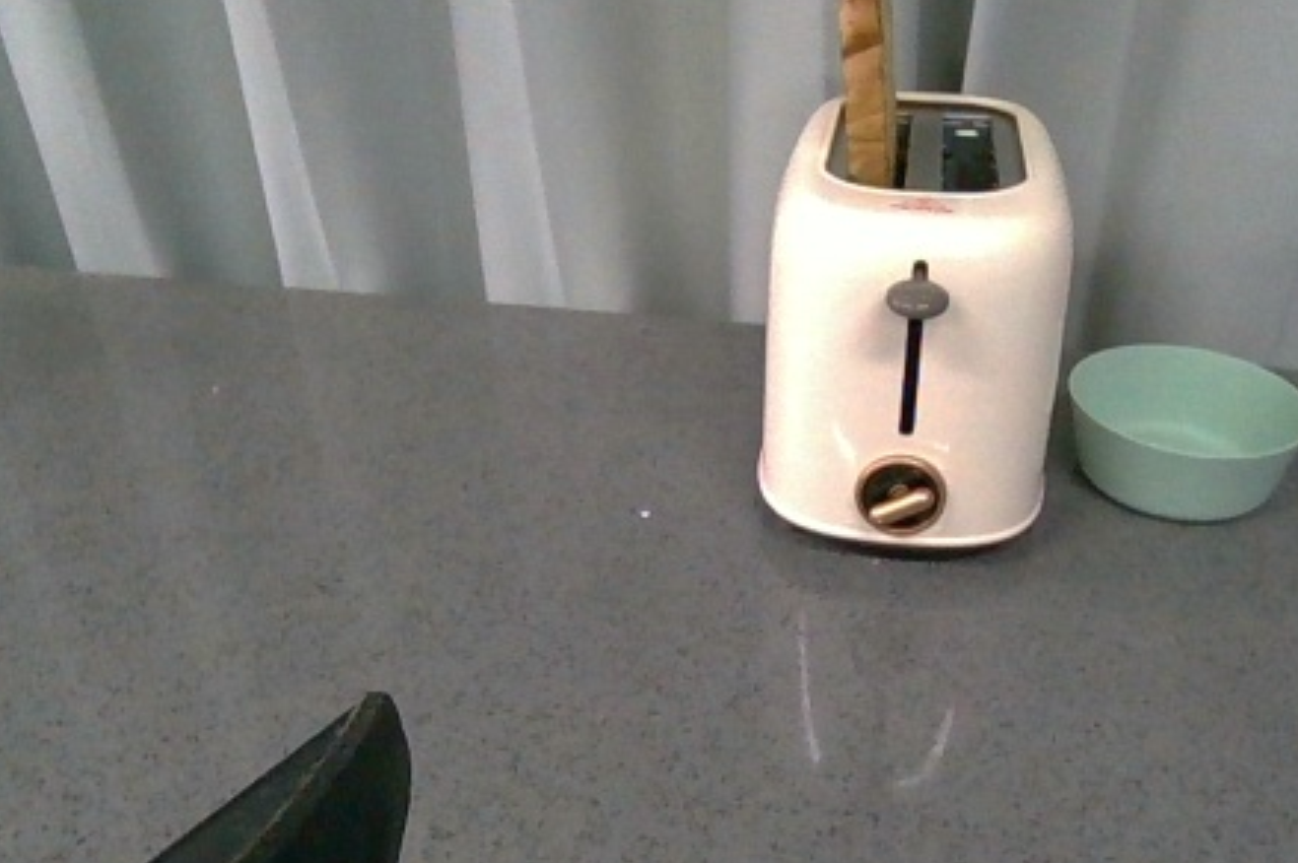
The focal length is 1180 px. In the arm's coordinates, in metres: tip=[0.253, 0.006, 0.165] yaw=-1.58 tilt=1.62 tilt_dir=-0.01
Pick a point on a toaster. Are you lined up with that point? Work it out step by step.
Toaster: at (918, 294)
Going straight down, the gripper lands: below the image
Error right in the image ≈ 0.054 m
Error up in the image ≈ 0.358 m
Image right, in the arm's axes = (cos(yaw), sin(yaw)) = (cos(-1.58), sin(-1.58)) = (-0.009, -1.000)
Image up, in the arm's axes = (-sin(yaw), cos(yaw)) = (1.000, -0.009)
Move = error right × image right + error up × image up = 0.054 × (-0.009, -1.000) + 0.358 × (1.000, -0.009) = (0.358, -0.057) m
Goal = tip + move = (0.253, 0.006) + (0.358, -0.057) = (0.611, -0.051) m
Length of the move = √(0.358² + (-0.057)²) = 0.363 m
Lined up (within 0.02 m)? 0.363 ≥ 0.02, so no
